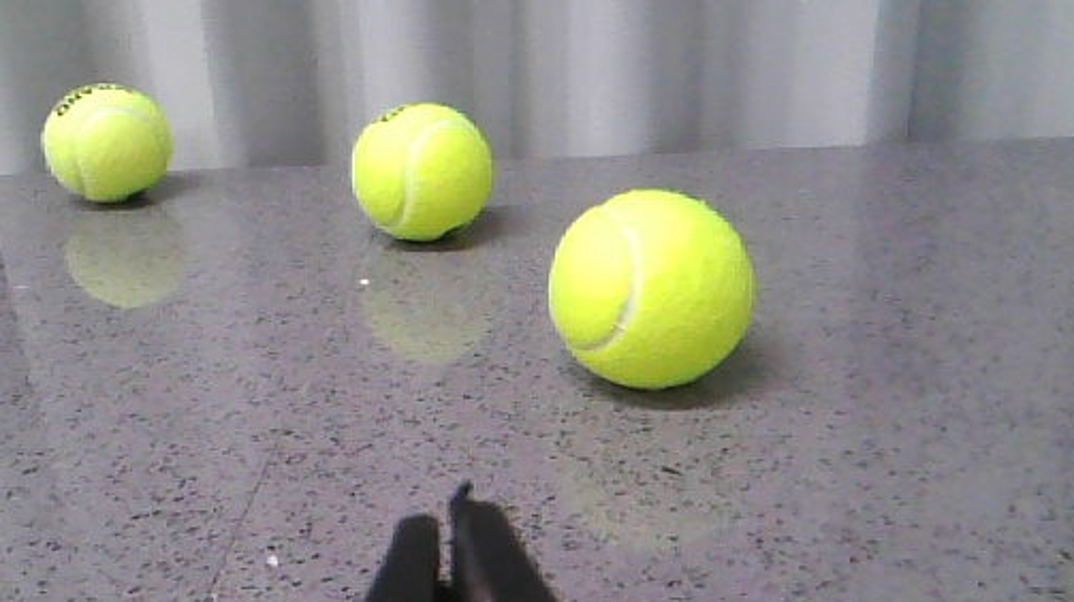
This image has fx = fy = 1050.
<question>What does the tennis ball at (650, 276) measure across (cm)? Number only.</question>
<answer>6.4</answer>
